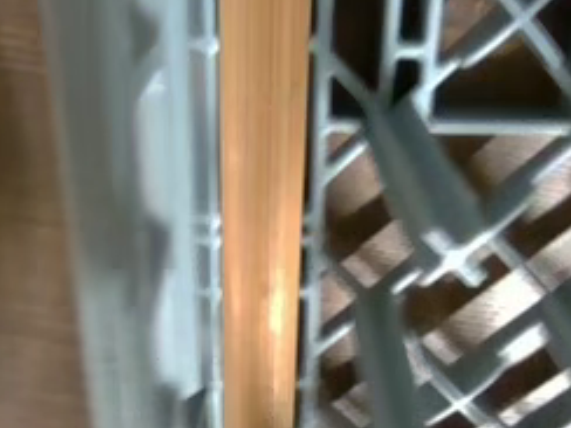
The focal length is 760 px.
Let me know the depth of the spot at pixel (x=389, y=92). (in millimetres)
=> Roughly 190 millimetres
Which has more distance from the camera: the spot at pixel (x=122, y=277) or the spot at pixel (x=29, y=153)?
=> The spot at pixel (x=29, y=153)
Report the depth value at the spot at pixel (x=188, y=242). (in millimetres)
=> Roughly 157 millimetres
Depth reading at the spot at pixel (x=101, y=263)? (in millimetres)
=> Roughly 114 millimetres
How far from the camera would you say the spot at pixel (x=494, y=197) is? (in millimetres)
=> Roughly 202 millimetres
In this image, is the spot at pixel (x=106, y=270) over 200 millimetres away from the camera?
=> No
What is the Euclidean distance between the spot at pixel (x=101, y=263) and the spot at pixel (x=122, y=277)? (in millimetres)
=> Roughly 5 millimetres
